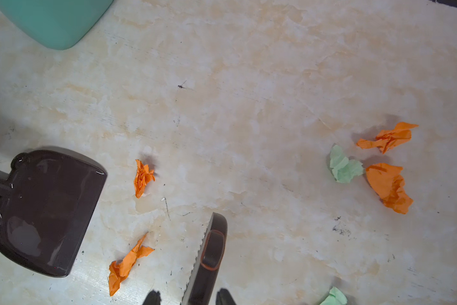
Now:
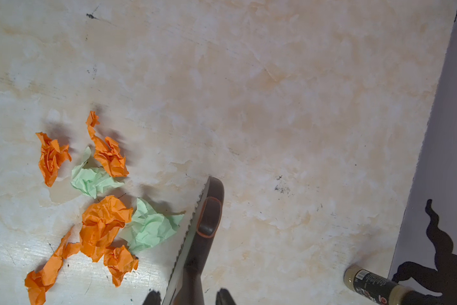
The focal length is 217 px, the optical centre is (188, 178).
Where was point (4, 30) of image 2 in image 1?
[128, 97]
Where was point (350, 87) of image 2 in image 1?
[419, 135]
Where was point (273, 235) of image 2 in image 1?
[332, 278]
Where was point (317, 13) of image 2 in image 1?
[372, 73]
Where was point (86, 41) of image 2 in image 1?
[176, 102]
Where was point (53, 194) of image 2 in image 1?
[137, 205]
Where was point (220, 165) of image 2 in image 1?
[273, 199]
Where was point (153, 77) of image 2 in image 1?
[220, 126]
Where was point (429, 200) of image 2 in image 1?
out of view
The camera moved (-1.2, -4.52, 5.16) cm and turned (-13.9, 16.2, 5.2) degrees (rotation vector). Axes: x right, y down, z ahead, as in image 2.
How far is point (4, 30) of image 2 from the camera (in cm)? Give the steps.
In image 1: (128, 97)
Lens distortion: small, but non-square pixels can throw off triangulation
Depth by eye ~ 23.3 cm
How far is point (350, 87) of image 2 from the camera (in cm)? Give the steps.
In image 1: (419, 135)
Lens distortion: small, but non-square pixels can throw off triangulation
Depth by eye ~ 34.3 cm
